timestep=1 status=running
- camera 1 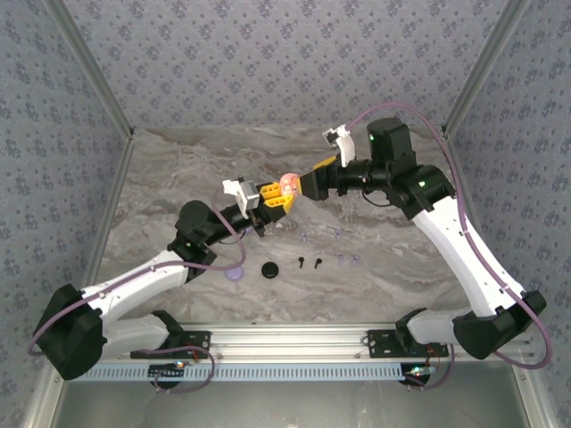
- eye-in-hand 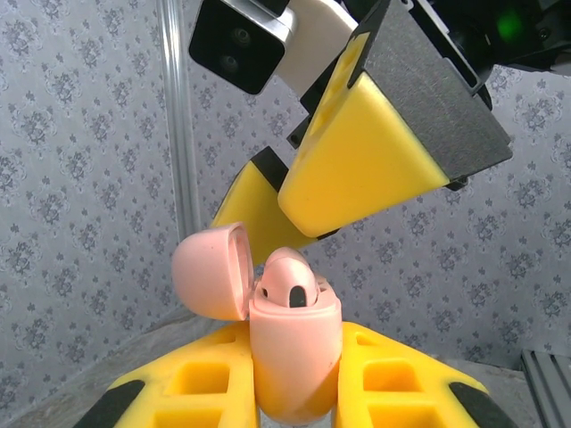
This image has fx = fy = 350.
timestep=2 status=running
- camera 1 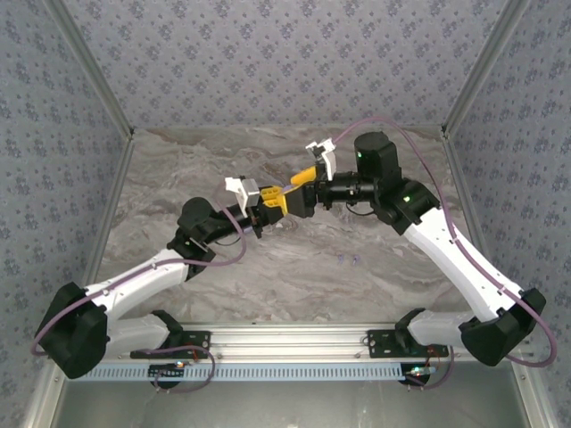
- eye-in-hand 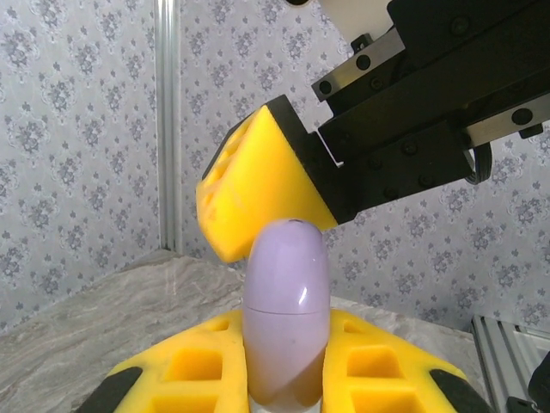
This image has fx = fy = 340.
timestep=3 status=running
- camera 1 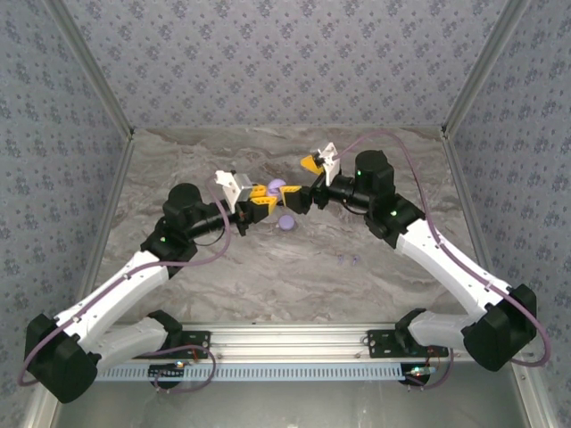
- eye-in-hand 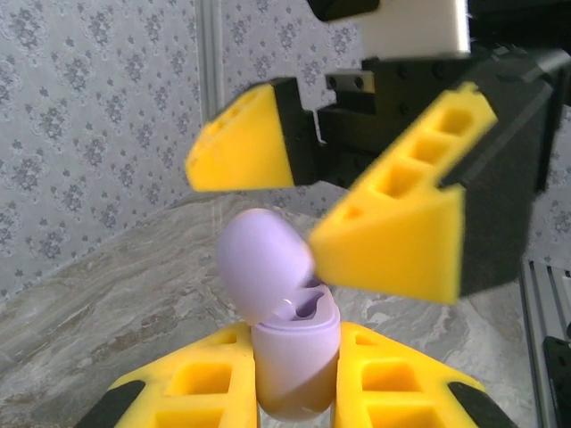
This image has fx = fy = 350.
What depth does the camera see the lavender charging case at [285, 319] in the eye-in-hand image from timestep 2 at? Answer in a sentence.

Along the camera's viewing axis, the lavender charging case at [285, 319] in the eye-in-hand image from timestep 2 is 2.7in out.

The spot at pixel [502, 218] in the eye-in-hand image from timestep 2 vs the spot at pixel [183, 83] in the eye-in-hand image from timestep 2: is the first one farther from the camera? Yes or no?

No.

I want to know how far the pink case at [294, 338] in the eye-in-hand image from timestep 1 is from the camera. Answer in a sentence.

From where the picture was taken, the pink case at [294, 338] in the eye-in-hand image from timestep 1 is about 2.7in away.

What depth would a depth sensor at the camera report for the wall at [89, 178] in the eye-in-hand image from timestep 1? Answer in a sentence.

The wall at [89, 178] in the eye-in-hand image from timestep 1 sits 25.0in from the camera.

